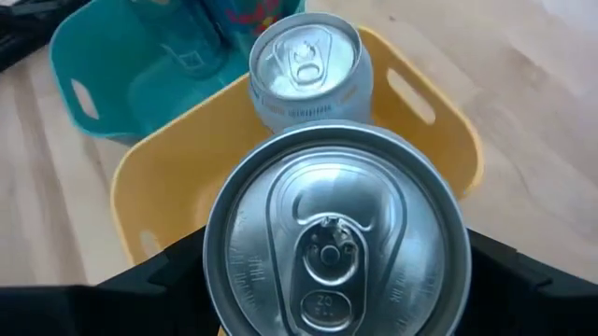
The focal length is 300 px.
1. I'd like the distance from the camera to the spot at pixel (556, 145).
0.23 m
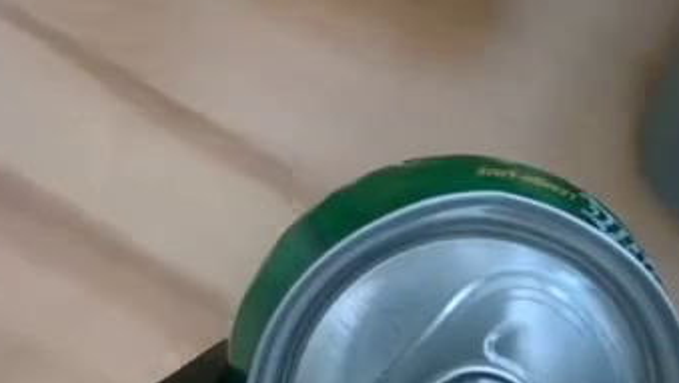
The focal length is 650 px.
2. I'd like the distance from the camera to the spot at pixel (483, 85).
0.21 m
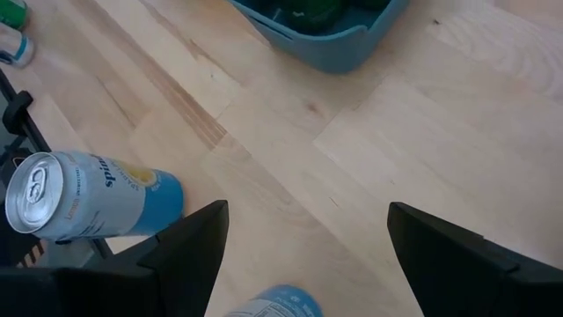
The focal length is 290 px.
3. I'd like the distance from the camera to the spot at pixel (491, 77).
0.23 m
